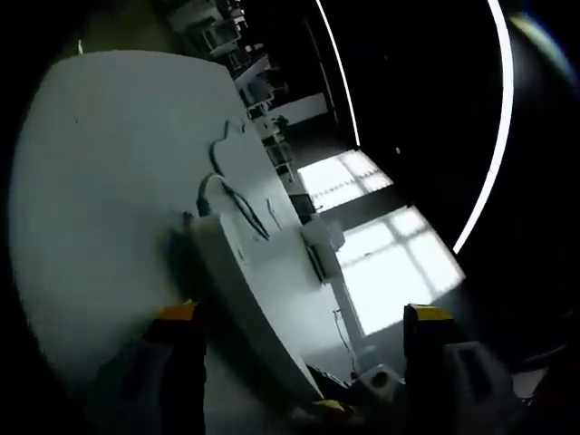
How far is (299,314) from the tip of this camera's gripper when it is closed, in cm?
31.5

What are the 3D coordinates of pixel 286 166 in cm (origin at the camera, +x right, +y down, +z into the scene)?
(-27.8, -96.5, 346.9)

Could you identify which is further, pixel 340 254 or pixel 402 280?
pixel 340 254

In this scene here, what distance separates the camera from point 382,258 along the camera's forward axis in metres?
2.73

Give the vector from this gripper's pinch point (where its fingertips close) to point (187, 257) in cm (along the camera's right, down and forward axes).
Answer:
(-9.2, -1.7, 1.0)

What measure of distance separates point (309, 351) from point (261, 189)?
44.0cm

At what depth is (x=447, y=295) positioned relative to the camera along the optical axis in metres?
1.98

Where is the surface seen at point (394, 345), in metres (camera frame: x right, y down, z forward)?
(1.216, 1.672, 1.854)

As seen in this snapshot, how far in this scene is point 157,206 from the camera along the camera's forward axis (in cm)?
11.8

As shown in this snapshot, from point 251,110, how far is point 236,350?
318.0 cm

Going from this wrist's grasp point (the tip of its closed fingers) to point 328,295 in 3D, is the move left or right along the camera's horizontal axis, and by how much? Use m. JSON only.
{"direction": "right", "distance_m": 0.193}

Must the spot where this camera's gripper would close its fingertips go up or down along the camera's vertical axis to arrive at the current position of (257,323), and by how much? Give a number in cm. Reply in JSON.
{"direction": "down", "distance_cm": 3.0}

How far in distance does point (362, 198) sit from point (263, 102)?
2.46 meters

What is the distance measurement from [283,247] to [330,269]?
75.1 cm

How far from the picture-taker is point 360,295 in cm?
249.6

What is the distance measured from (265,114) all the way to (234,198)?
293.7 cm

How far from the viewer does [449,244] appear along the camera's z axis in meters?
2.38

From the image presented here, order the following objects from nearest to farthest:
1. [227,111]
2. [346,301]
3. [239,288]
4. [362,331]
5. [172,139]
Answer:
[239,288], [172,139], [227,111], [362,331], [346,301]

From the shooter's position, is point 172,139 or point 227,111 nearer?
point 172,139

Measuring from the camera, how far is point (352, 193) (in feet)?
12.33

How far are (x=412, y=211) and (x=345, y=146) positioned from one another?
2.60 metres

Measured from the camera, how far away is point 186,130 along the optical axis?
198 mm

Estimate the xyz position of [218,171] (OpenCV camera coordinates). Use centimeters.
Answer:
(-12.9, -7.2, 27.0)

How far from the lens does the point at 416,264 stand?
2474 millimetres

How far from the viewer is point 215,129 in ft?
1.03

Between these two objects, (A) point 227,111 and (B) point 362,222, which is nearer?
(A) point 227,111

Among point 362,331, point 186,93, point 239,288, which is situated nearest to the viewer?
point 239,288
